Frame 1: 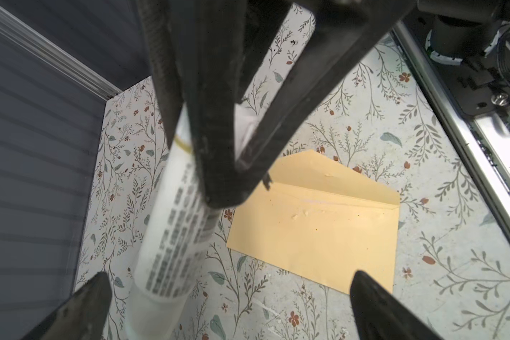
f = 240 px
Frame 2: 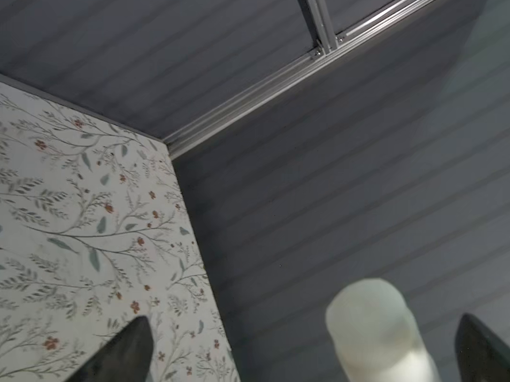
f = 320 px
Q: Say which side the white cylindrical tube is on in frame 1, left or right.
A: left
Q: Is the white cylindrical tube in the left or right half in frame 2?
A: right
